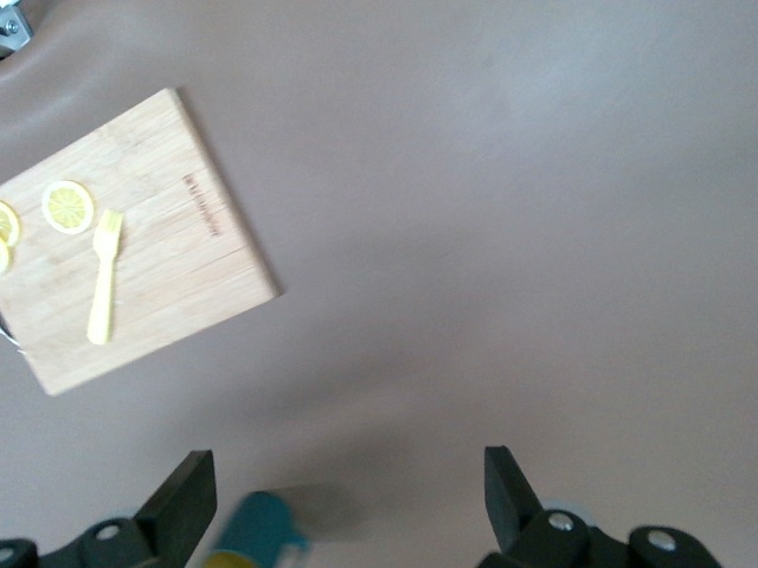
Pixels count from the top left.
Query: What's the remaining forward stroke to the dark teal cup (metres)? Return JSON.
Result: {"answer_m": 0.322}
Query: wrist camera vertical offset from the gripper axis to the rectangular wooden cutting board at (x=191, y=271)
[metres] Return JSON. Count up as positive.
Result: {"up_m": 0.036}
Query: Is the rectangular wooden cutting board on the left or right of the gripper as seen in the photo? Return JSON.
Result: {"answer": "left"}
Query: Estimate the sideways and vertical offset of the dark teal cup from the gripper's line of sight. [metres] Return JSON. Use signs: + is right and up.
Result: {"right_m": -0.125, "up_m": -0.257}
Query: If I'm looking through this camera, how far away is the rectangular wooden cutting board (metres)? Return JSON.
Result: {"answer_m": 0.497}
